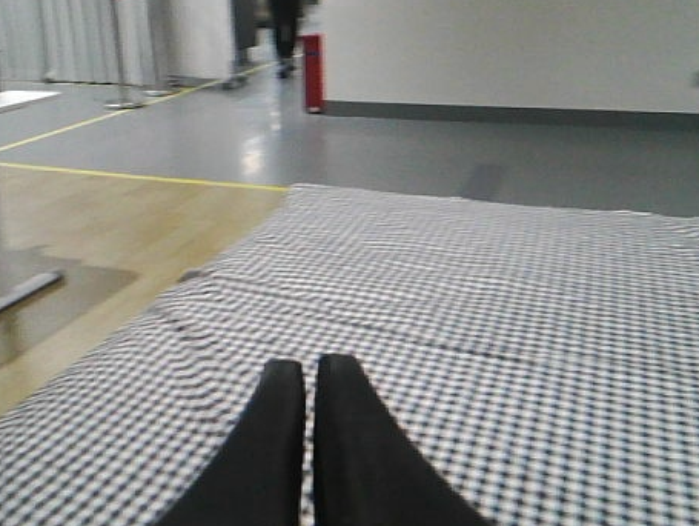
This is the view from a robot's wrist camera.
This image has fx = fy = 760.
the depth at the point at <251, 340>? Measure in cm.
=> About 115.2 cm.
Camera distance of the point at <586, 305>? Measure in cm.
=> Looks like 124.9 cm.
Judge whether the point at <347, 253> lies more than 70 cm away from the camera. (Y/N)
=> Y
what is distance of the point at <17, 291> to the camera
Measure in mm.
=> About 2544 mm.
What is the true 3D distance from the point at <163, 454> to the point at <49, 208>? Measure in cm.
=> Somewhere around 287.5 cm.
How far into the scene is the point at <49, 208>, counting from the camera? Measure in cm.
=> Its depth is about 346.3 cm.
